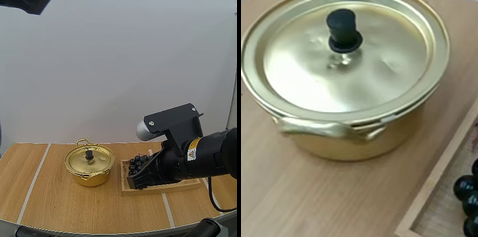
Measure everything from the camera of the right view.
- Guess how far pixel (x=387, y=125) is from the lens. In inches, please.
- Approx. 13.3 in.
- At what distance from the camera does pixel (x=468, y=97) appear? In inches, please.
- Approx. 16.8 in.
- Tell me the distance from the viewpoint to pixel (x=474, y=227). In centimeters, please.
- Approx. 28.6 cm.
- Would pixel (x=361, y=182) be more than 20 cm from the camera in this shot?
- Yes.
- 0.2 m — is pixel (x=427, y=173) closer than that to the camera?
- No.
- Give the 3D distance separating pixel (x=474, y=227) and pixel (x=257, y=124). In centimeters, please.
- Approx. 23.0 cm.
